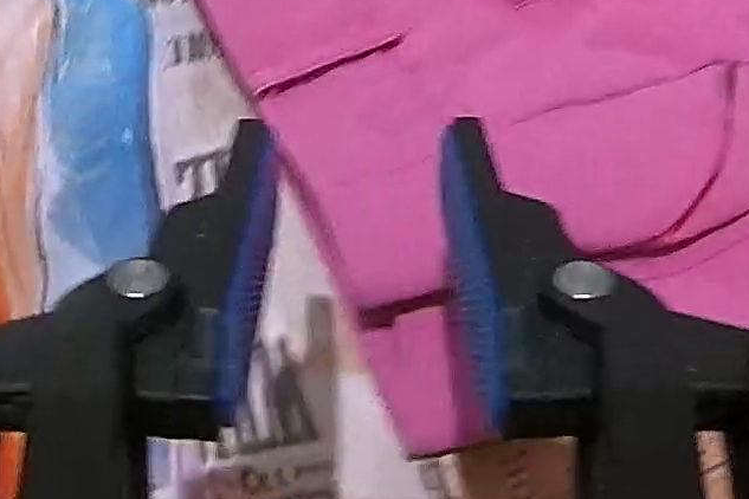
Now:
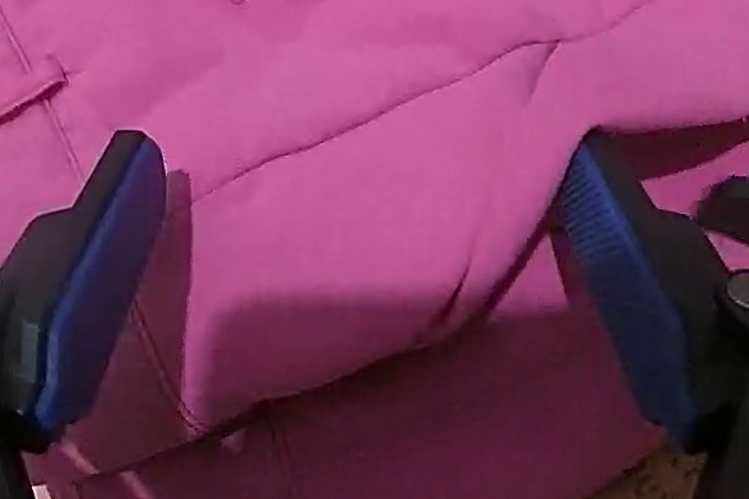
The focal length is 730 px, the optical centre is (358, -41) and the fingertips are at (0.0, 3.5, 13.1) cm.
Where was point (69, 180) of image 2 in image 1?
[413, 106]
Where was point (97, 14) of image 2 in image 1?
out of view
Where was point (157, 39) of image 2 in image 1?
[465, 22]
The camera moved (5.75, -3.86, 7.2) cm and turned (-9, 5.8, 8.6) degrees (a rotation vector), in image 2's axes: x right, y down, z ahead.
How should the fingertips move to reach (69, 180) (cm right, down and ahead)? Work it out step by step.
Match in image 1: (413, 106)
Lens distortion: too large to triangulate
Depth by eye: about 13.9 cm
Right of the camera: about -6.1 cm
Down from the camera: about 4.6 cm
Offset = (right, down, depth) - fingertips = (-6.1, 4.6, 13.9) - (0.0, 3.5, 13.1) = (-6.1, 1.1, 0.8) cm
Between the fingers? no
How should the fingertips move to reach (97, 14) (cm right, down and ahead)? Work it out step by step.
Match in image 1: out of view, so can't triangulate
Depth by eye: about 16.4 cm
Right of the camera: about -6.2 cm
Down from the camera: about 1.3 cm
Offset = (right, down, depth) - fingertips = (-6.2, 1.3, 16.4) - (0.0, 3.5, 13.1) = (-6.2, -2.2, 3.3) cm
Between the fingers? no
